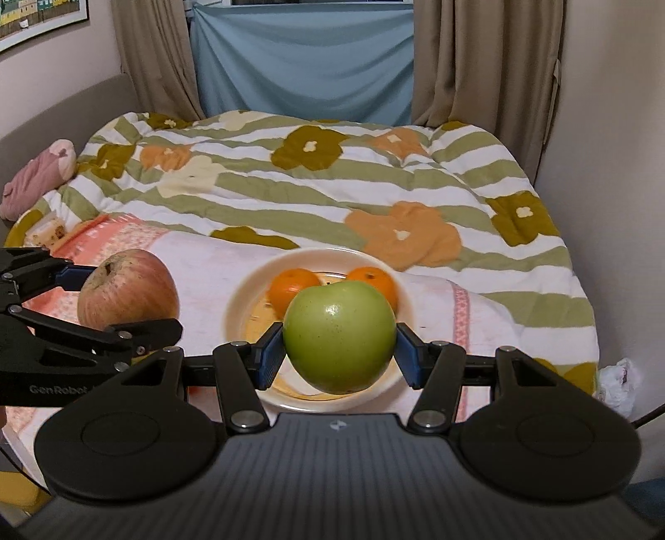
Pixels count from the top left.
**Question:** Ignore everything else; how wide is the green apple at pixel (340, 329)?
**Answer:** Approximately 4.6 cm.

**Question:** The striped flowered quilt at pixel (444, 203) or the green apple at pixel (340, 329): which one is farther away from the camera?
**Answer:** The striped flowered quilt sits farther back.

